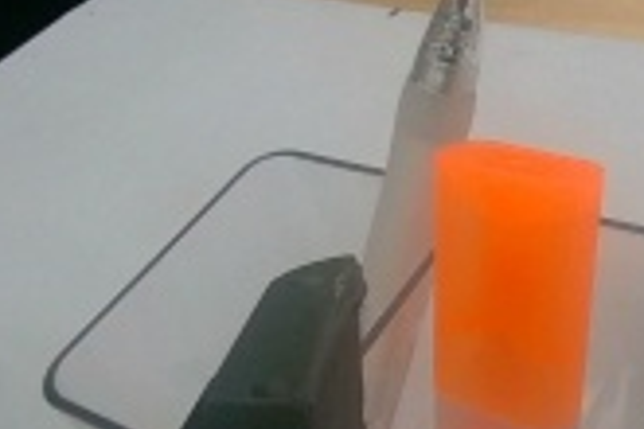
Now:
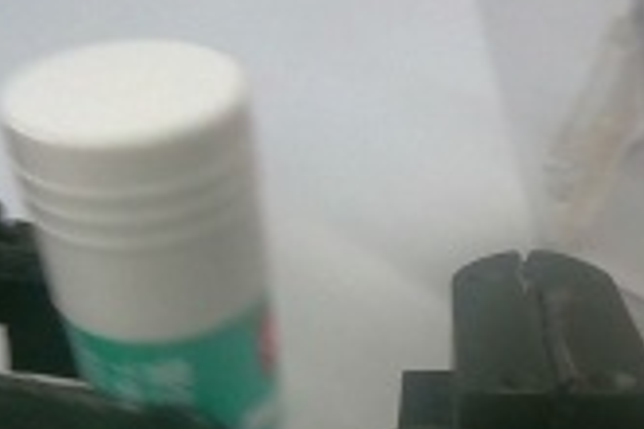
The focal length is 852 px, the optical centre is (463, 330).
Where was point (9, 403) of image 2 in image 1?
moved
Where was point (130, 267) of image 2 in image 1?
moved
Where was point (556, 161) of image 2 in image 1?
out of view
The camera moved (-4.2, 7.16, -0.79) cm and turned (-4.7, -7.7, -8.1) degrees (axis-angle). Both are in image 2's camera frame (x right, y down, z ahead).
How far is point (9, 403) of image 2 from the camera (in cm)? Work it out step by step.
Match in image 1: it moved, so can't triangulate
Depth ≈ 9.8 cm
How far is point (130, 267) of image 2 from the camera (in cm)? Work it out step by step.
Match in image 1: it moved, so can't triangulate
Depth ≈ 9.5 cm
